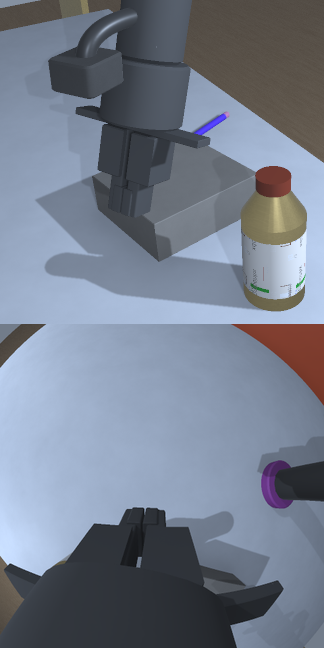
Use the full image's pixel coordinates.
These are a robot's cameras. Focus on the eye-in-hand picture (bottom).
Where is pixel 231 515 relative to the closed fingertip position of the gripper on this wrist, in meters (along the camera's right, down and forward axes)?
(0.126, 0.021, 0.130)

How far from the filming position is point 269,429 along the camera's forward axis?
0.262m

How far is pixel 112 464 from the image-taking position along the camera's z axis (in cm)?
23.4

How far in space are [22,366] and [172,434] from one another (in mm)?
477

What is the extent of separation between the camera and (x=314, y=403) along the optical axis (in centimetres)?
29.1

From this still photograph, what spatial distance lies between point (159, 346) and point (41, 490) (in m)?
0.376

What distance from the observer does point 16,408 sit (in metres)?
0.223

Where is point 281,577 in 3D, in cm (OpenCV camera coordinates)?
(27.2, 20.4, 24.6)

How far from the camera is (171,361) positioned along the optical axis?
255 mm

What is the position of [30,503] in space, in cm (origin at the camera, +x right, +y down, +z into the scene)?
(-23.5, 3.1, 21.7)

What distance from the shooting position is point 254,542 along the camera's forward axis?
0.244 metres

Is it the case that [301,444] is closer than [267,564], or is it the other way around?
[267,564]

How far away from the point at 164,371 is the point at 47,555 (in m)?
0.406

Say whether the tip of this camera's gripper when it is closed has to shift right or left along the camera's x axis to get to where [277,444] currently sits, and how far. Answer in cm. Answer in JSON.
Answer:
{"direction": "right", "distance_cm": 25.1}

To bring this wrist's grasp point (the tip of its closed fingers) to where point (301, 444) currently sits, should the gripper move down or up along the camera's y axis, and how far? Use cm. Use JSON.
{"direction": "up", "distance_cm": 12.4}

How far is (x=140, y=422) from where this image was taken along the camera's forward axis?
0.241m

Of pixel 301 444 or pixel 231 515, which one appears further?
pixel 301 444

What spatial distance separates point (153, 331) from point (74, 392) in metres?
0.248

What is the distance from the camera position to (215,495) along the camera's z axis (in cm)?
24.3

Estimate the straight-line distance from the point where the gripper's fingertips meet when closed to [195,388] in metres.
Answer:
0.262

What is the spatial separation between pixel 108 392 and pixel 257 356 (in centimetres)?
41.0

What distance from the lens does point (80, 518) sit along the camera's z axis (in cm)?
22.4

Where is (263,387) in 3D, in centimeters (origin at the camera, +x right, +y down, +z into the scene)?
(23.9, -22.7, 27.0)

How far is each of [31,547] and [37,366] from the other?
1.407 ft
